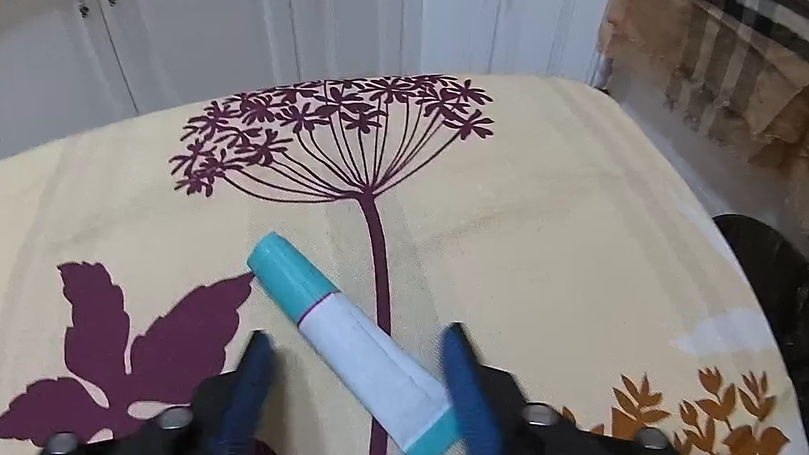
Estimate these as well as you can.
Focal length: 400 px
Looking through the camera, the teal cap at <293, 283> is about 13 cm away.
